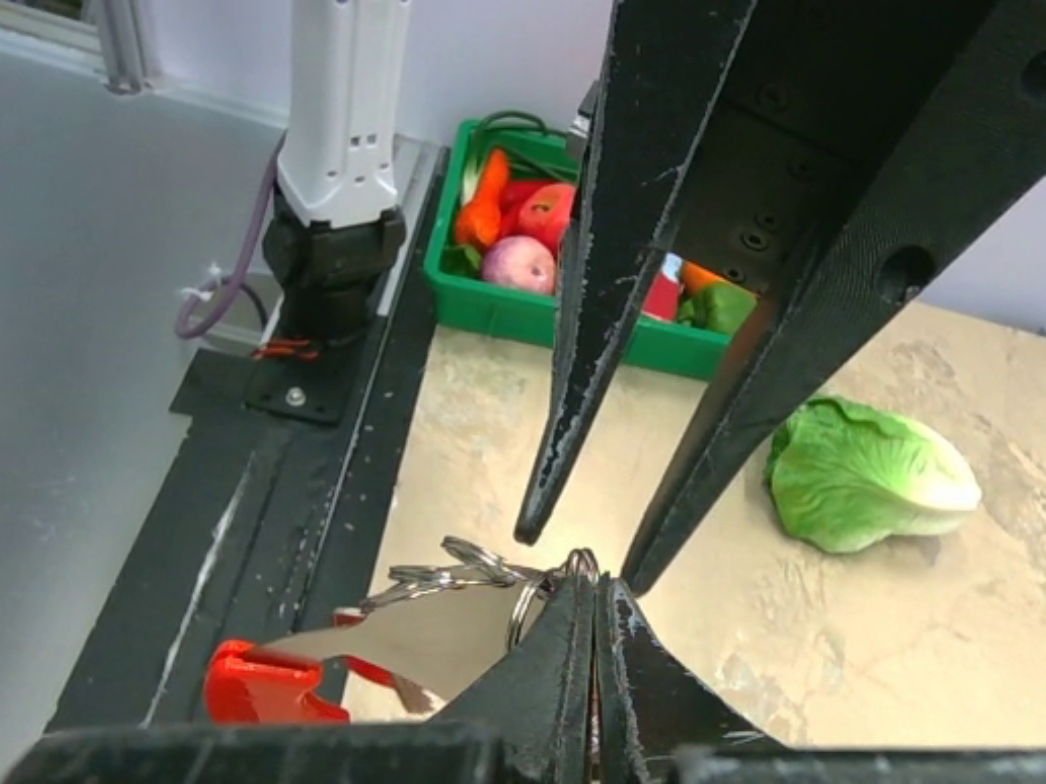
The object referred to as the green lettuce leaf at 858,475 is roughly 170 millimetres long.
